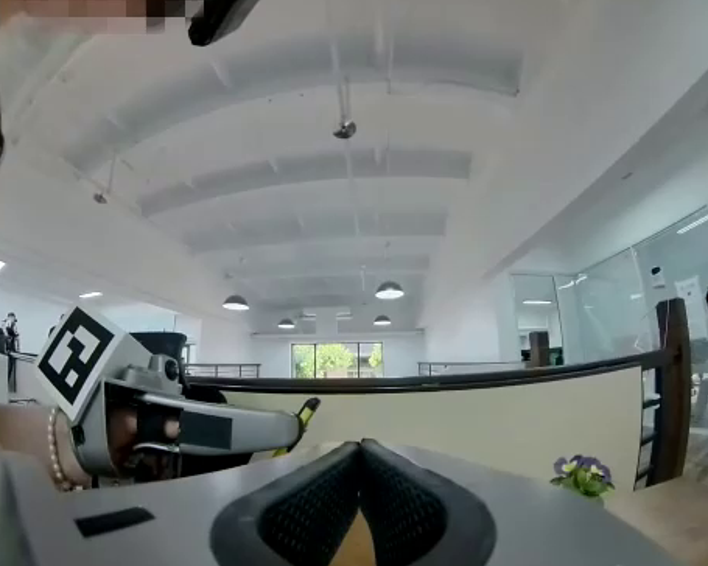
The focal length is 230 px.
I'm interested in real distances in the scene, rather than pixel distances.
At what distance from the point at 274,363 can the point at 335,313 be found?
1994 millimetres

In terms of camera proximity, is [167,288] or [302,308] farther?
[302,308]

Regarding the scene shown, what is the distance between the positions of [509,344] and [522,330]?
520 mm

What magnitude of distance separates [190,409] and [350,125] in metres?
2.14

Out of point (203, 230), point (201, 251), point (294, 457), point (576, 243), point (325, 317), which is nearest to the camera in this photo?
point (294, 457)

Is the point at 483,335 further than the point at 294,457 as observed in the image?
Yes

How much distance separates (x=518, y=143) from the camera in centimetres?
193.8

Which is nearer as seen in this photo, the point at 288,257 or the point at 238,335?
the point at 288,257

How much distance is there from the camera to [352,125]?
5.829ft

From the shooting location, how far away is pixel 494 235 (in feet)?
8.58

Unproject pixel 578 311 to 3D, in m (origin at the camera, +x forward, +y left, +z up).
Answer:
(2.797, -3.515, -0.314)

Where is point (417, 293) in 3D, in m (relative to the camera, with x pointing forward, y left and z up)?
(5.698, -1.580, -0.229)

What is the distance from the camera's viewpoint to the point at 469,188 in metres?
3.25

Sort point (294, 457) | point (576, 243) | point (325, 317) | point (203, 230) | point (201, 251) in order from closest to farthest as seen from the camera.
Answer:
point (294, 457) → point (576, 243) → point (203, 230) → point (201, 251) → point (325, 317)

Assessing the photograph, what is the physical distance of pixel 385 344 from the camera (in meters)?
5.42

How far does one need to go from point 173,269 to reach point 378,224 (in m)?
4.35

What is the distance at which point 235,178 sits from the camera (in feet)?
10.74

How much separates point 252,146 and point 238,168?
1.509 ft

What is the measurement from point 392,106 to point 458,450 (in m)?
3.08

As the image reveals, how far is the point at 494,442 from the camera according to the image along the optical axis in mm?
480

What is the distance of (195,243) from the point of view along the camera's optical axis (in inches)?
176.90

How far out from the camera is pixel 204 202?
11.823 ft

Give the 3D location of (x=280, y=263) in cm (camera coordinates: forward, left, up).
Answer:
(530.8, 166.8, 46.7)
